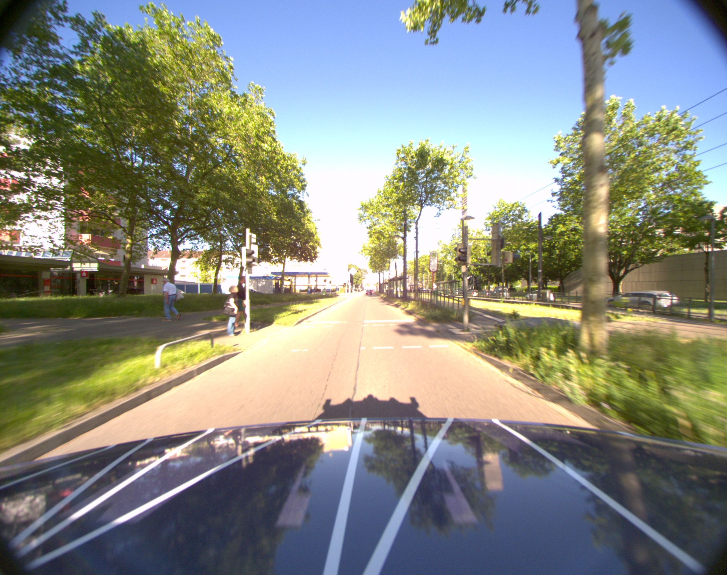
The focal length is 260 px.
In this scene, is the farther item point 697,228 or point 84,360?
point 697,228

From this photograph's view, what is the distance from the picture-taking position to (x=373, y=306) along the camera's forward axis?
22845mm

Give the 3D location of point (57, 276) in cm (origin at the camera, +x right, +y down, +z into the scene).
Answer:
(-3388, -148, 2809)

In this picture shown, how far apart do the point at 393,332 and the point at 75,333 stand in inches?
412

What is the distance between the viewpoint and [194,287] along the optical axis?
55942 mm

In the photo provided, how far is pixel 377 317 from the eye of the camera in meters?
14.2

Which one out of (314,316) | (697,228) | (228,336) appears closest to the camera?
(228,336)

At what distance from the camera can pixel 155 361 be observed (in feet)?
17.3

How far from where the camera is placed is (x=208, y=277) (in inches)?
3097

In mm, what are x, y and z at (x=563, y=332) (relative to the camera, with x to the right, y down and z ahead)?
(4106, 878, 5295)

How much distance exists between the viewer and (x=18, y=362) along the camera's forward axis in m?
4.94

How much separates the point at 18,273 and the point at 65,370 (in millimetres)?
32261

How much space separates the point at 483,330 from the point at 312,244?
1750 cm

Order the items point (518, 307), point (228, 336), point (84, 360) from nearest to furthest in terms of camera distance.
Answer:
1. point (84, 360)
2. point (228, 336)
3. point (518, 307)

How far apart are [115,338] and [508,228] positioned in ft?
101

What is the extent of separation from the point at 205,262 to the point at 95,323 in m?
32.9

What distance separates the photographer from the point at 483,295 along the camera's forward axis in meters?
33.0

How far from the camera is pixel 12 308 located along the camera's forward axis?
12.9m

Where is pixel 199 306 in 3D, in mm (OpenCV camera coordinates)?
(-10293, 985, 15923)

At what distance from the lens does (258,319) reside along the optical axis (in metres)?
11.6

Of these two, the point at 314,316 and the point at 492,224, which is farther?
the point at 492,224

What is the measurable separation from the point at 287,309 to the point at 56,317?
1012 cm
